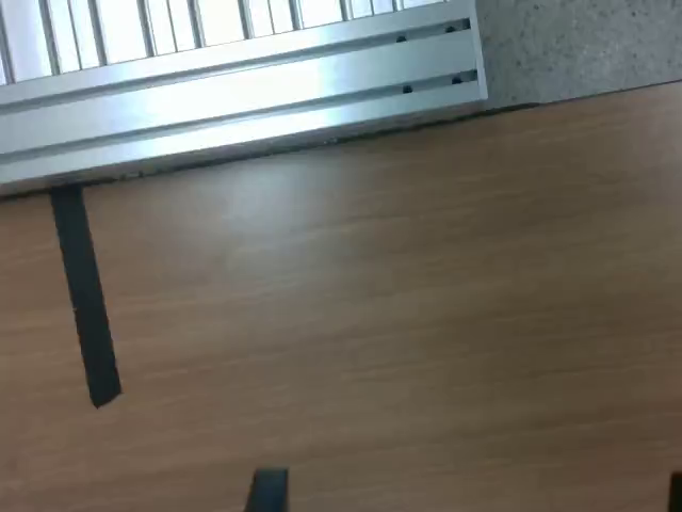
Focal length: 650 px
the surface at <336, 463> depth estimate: 469 millimeters.
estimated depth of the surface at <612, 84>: 1158 millimeters.
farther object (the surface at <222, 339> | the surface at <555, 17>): The surface at <555, 17>.
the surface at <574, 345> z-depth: 454 millimeters.
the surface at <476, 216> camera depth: 452 millimeters.
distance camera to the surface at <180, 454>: 475 millimeters.
